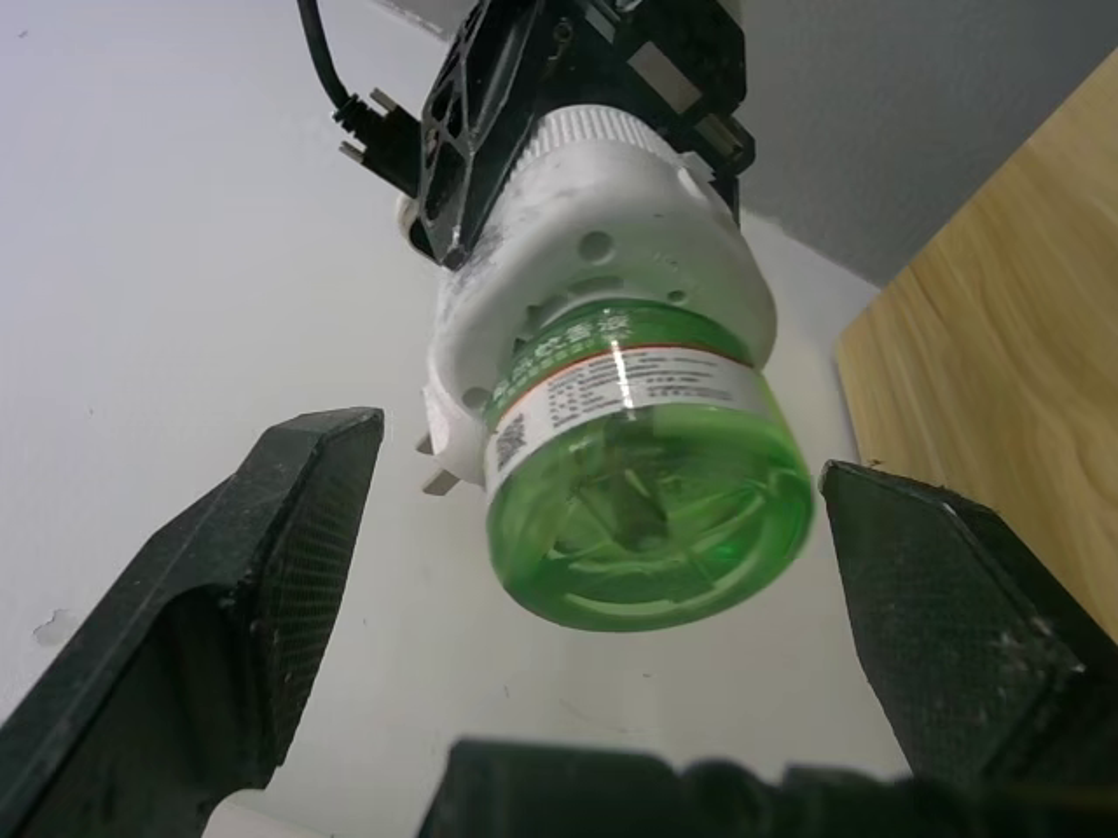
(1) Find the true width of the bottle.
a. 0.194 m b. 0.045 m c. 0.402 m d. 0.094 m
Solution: b.
